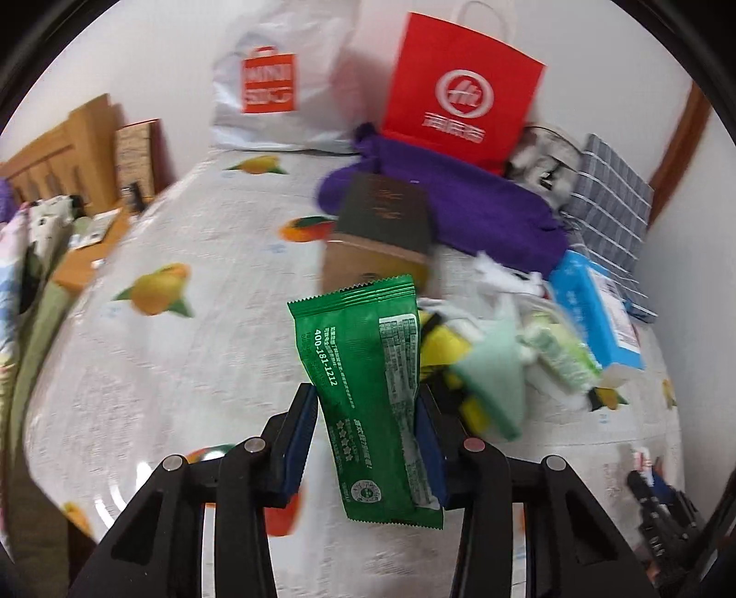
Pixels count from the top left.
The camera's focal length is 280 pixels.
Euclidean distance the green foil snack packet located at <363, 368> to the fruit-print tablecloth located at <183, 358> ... 15 centimeters.
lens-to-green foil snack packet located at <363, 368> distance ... 10 centimeters.
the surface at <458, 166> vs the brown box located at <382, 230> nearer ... The brown box located at <382, 230>.
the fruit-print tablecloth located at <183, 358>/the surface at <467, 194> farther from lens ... The surface at <467, 194>.
